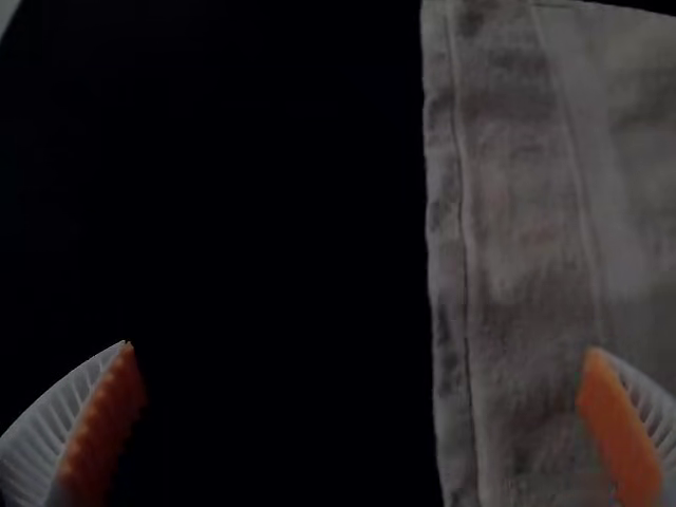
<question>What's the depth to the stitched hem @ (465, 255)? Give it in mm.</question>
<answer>223 millimetres</answer>
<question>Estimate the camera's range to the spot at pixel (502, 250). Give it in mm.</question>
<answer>223 millimetres</answer>
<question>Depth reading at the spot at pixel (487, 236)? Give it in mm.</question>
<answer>226 millimetres</answer>
